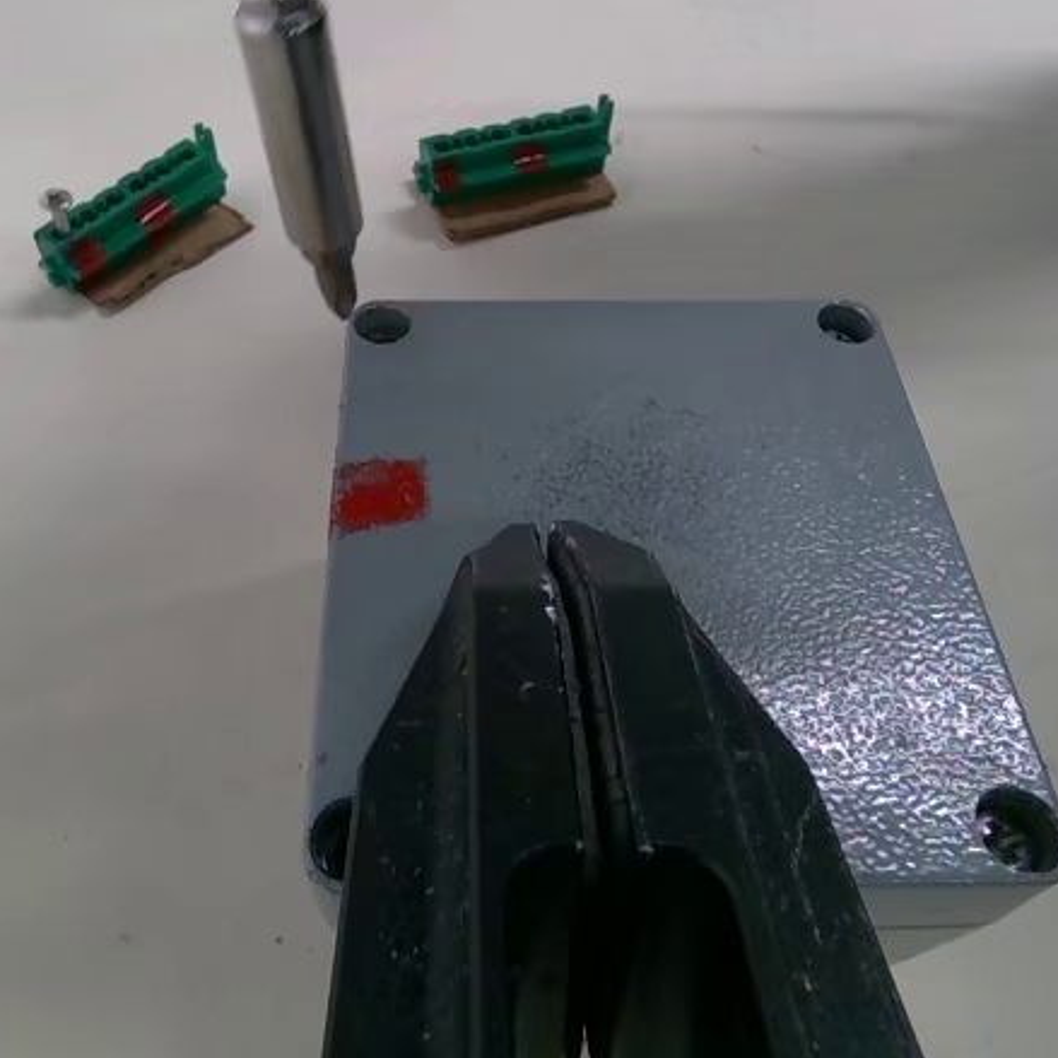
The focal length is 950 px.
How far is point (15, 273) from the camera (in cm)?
20.9
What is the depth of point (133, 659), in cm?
14.9
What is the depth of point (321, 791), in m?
0.08
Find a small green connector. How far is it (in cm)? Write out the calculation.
Position in the image: (553, 145)
Edges: (415, 178), (607, 133)
Apparent size = √((607 - 415)² + (178 - 133)²) = 197 px
True size ≈ 4.7 cm
Depth = focal length · true size / apparent size = 950 · 4.7 / 197 = 22.7 cm
